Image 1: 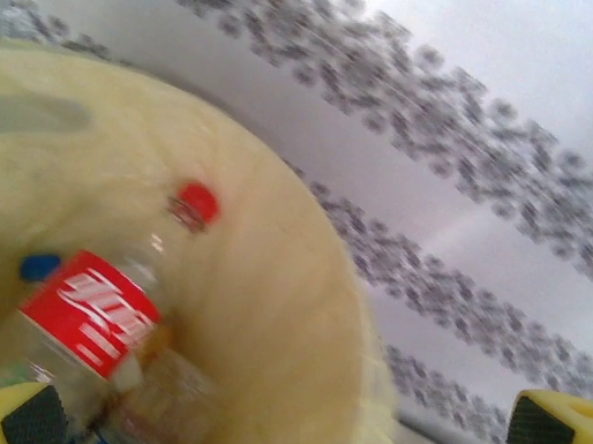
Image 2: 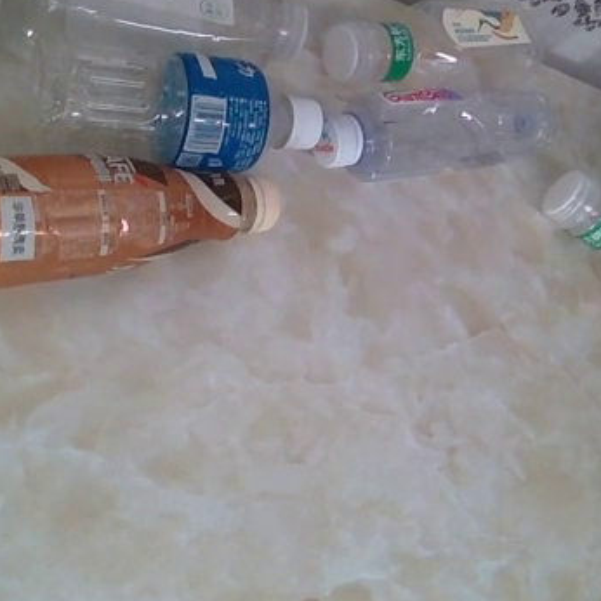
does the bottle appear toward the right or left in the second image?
right
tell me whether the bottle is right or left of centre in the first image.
left
